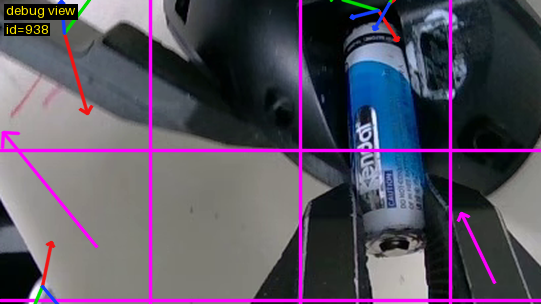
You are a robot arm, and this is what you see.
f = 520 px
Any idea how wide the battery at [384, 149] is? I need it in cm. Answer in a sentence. I'd estimate 1.3 cm.
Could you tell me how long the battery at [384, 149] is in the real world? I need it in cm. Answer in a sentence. I make the battery at [384, 149] about 4.7 cm.
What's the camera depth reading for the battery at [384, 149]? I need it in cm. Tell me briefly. Around 9.6 cm.
